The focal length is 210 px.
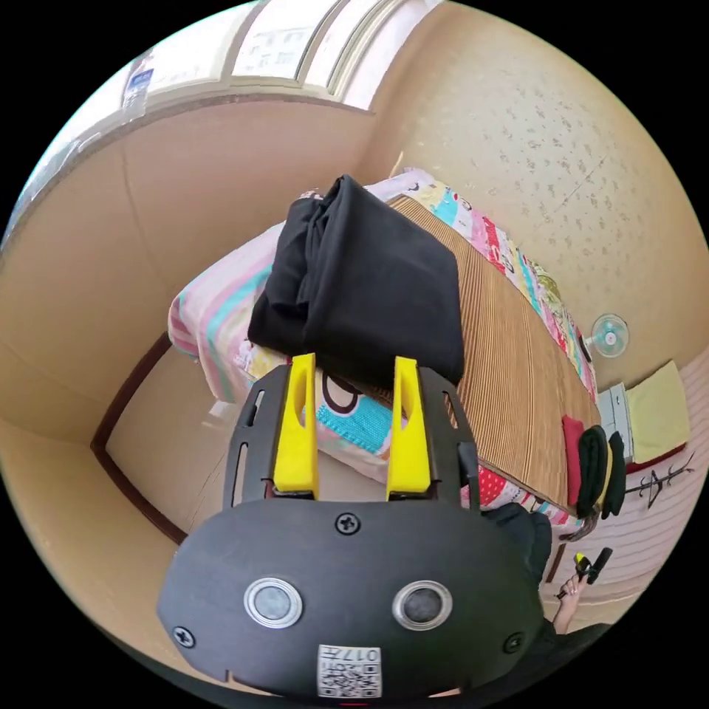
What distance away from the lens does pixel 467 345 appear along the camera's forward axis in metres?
0.455
